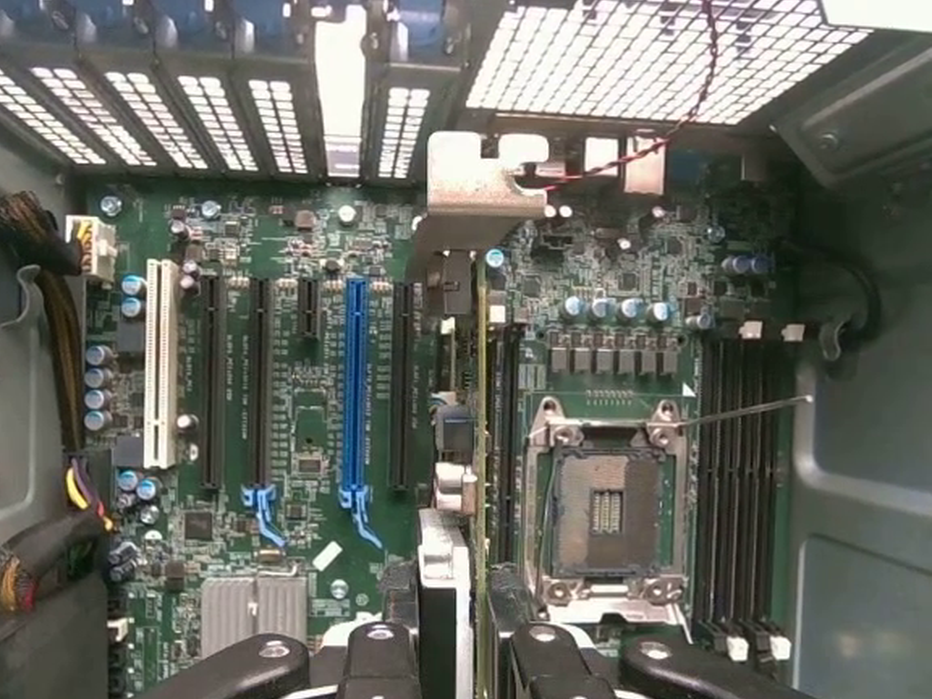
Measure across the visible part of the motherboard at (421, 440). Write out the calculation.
True size ≈ 27.1 cm
Edge pixels: (89, 440), (696, 440)
Size in pixels = 696 - 89 = 607 px
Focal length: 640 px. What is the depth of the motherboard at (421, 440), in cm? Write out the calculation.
Depth = focal length × true size / size in pixels = 640 × 27.1 / 607 = 28.6 cm
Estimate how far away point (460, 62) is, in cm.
17.6
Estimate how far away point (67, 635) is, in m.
0.217
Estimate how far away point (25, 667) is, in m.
0.190
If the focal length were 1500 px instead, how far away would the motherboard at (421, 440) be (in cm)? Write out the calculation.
Depth = focal length × true size / size in pixels = 1500 × 27.1 / 607 = 67.0 cm
